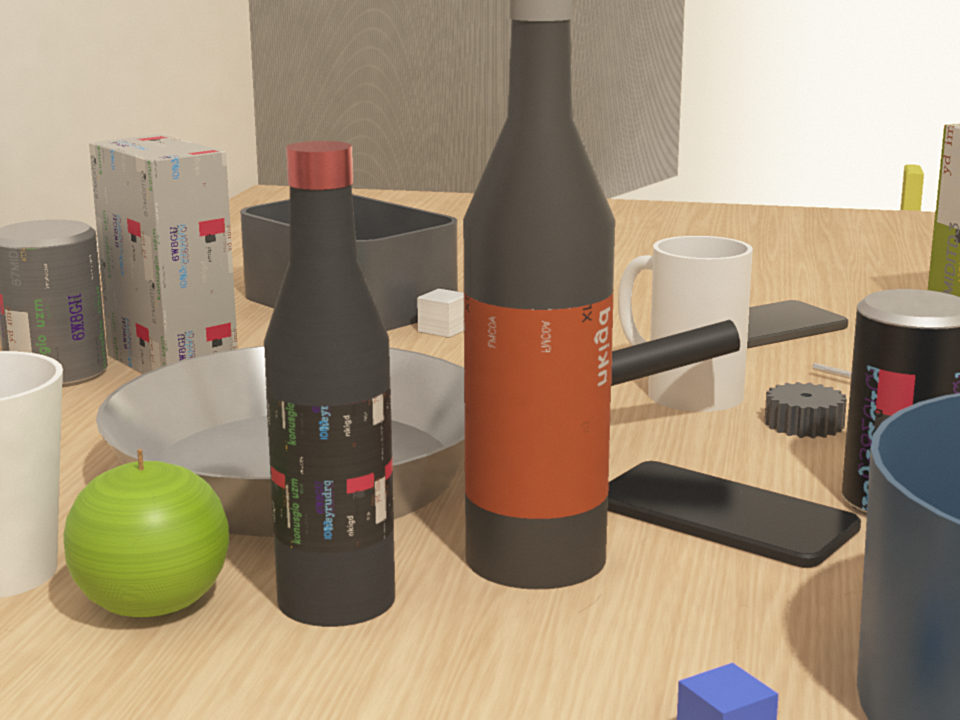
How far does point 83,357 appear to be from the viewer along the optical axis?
1038 millimetres

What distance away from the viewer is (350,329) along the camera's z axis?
0.662m

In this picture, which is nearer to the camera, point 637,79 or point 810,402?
point 810,402

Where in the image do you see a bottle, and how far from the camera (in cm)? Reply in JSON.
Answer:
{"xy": [538, 329], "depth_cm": 69.4}

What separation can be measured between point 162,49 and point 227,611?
0.886 meters

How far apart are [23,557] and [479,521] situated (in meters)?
0.233

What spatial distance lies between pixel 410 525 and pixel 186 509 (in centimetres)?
16.3

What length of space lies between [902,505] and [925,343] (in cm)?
22.7

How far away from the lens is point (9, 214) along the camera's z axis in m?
1.187

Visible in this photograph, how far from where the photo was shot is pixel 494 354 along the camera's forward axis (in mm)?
706

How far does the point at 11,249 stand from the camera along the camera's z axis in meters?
1.002

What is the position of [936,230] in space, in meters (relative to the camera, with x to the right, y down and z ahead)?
(0.361, -0.102, 1.133)

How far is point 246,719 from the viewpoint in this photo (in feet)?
2.047

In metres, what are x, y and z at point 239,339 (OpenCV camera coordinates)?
(-0.193, -0.016, 1.148)

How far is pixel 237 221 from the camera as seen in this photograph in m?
1.552

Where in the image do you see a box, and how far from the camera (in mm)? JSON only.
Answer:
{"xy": [163, 249], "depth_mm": 1007}

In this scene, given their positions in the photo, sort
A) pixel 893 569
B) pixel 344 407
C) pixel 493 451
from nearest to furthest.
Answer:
pixel 893 569 < pixel 344 407 < pixel 493 451

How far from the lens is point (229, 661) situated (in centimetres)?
67.1

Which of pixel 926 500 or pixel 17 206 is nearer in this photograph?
pixel 926 500
